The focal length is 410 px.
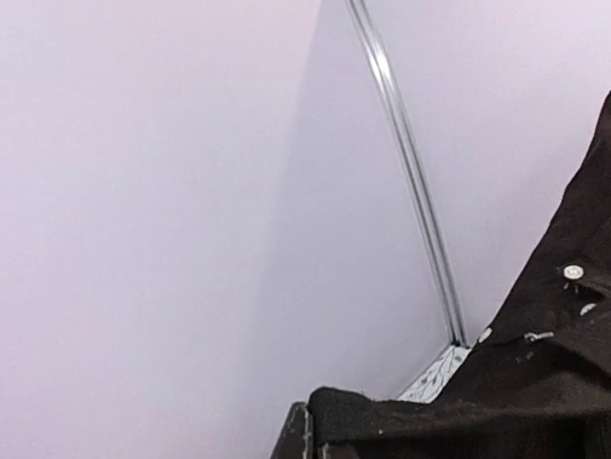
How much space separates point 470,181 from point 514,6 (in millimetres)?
339

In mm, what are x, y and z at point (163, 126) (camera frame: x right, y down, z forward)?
(-202, -144, 550)

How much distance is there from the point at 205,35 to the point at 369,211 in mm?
432

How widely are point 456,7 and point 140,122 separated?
0.557m

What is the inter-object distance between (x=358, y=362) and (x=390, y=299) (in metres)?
0.141

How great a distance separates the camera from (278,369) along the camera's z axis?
649 mm

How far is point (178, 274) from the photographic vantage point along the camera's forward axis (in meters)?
0.560

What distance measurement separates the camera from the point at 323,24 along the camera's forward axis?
0.725 m

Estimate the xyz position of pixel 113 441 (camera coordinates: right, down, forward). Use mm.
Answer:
(-271, 301, 488)

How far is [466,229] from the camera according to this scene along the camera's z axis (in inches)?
31.53

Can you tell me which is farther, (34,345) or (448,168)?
(448,168)

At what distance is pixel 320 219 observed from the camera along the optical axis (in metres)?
0.705

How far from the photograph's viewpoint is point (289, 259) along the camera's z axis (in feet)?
2.191

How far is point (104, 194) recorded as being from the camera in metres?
0.503

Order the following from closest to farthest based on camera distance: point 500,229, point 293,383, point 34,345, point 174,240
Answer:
1. point 34,345
2. point 174,240
3. point 293,383
4. point 500,229

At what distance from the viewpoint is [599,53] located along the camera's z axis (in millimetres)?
466

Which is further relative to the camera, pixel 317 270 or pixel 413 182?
pixel 413 182

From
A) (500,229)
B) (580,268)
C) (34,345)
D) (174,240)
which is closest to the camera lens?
(580,268)

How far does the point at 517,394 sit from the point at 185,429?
20.97 inches

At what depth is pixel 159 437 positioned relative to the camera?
0.527 metres

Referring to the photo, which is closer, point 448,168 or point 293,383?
point 293,383

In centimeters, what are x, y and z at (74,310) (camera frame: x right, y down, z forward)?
(-30.0, 10.8, 47.4)

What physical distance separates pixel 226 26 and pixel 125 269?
411 mm
